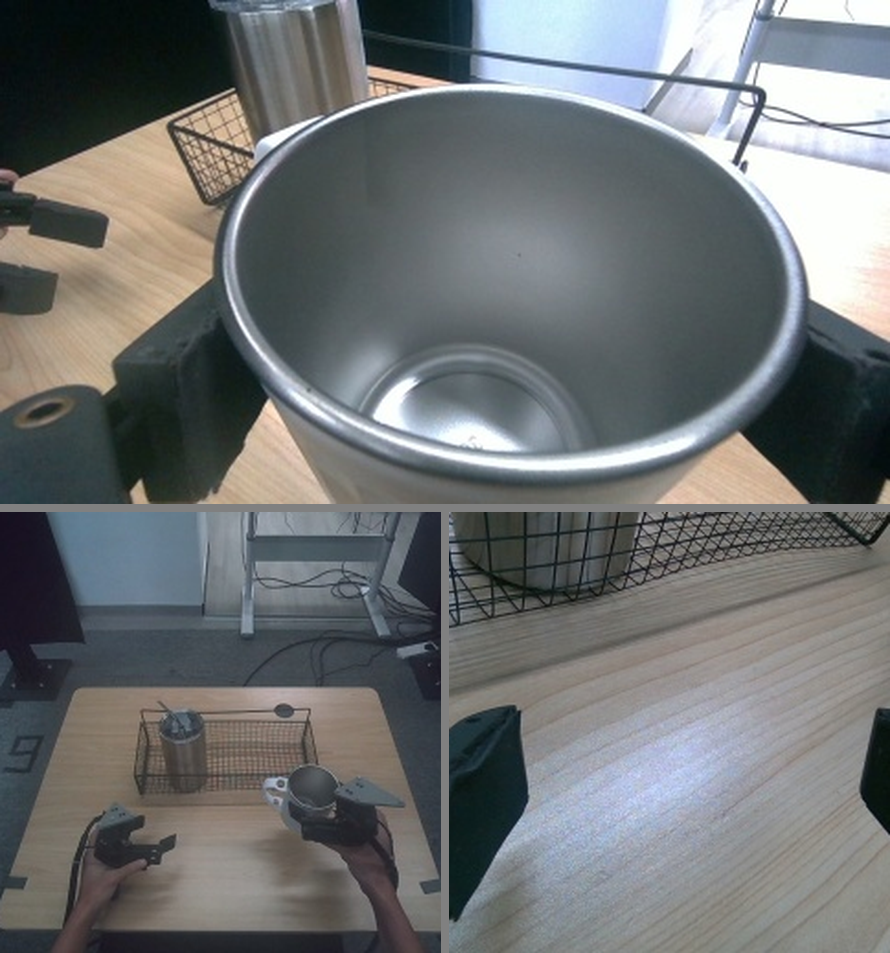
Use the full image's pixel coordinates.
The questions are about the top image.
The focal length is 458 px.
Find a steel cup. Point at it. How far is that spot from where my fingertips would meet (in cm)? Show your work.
Where the fingertips would meet: at (480, 278), depth: about 11.2 cm
Steel cup: at (515, 284), depth: about 13.2 cm
Ahead = object depth - fingertip depth = 13.2 - 11.2 = 2.0 cm
Right of the fingertips: about 1.2 cm
Down from the fingertips: about 0.3 cm
Straight-line distance = sqrt(ahead^2 + right^2 + down^2) = sqrt(2.0^2 + 1.2^2 + 0.3^2) = 2.4 cm
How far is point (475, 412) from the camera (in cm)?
12.9
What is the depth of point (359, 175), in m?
0.102
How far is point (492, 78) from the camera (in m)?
2.019
